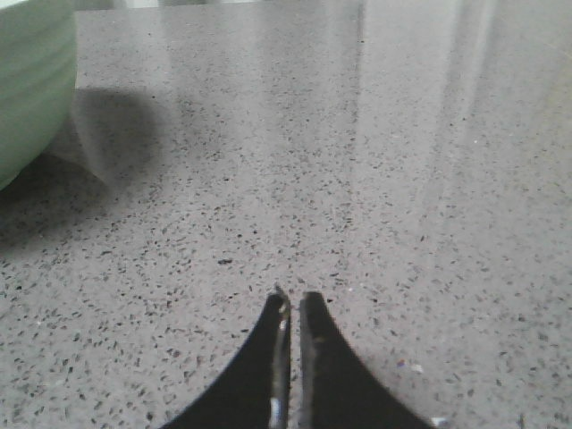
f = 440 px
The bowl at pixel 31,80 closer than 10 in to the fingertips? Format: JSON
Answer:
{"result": true}
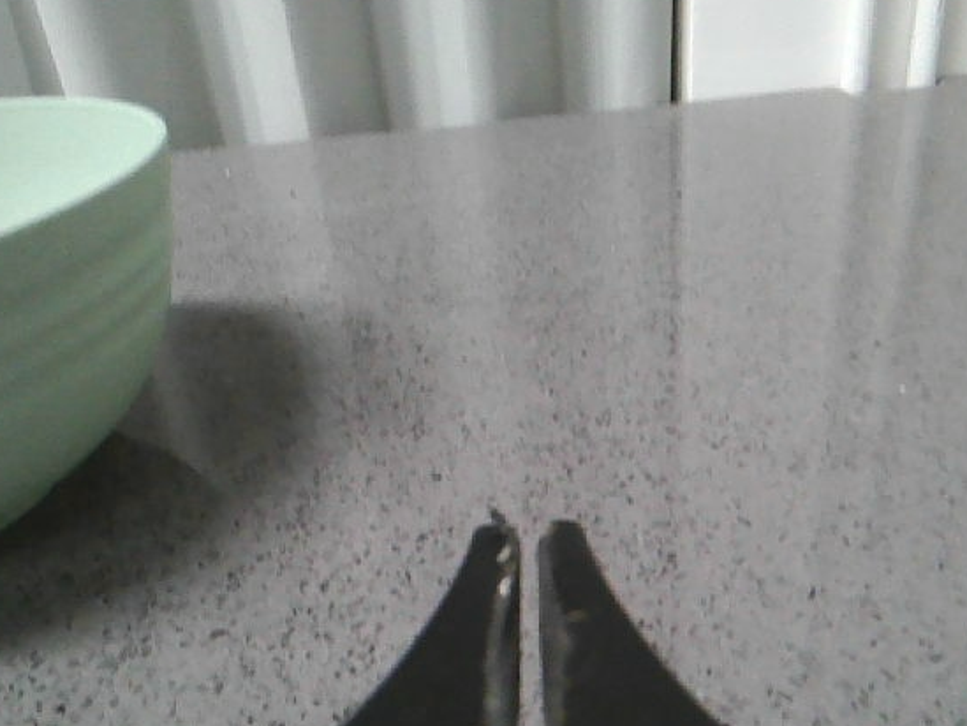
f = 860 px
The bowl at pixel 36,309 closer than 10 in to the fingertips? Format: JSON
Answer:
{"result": true}
